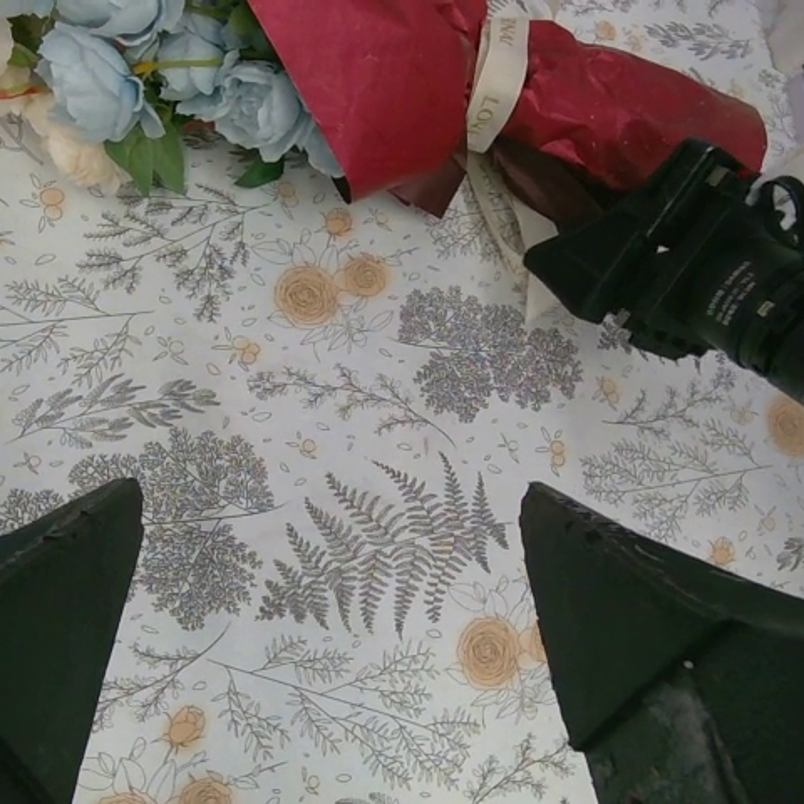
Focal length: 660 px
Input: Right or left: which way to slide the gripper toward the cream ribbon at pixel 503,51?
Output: Right
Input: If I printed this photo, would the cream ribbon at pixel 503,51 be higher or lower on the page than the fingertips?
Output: Higher
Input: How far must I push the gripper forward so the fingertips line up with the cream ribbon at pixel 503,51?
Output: 32.7cm
